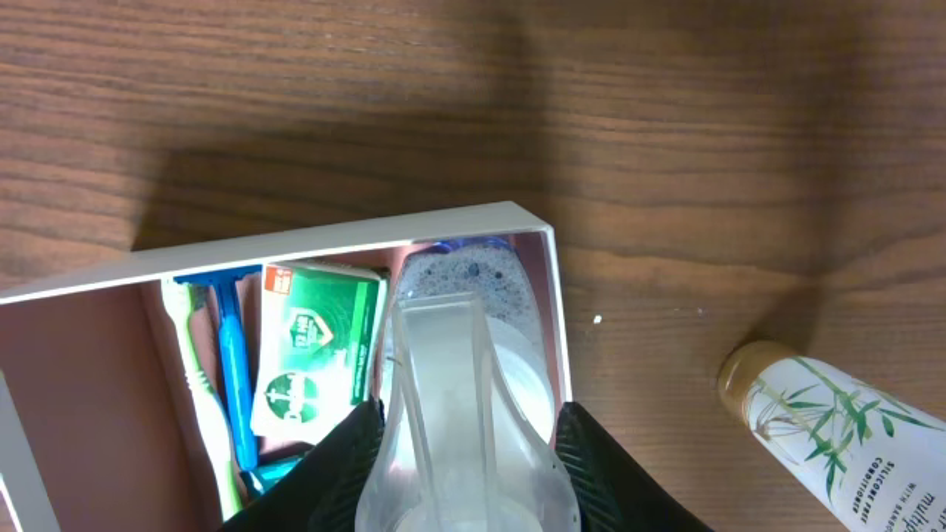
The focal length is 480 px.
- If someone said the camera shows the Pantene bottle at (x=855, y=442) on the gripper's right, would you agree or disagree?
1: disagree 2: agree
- 2
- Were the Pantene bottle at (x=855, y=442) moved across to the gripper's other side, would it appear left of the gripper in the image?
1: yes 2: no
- 1
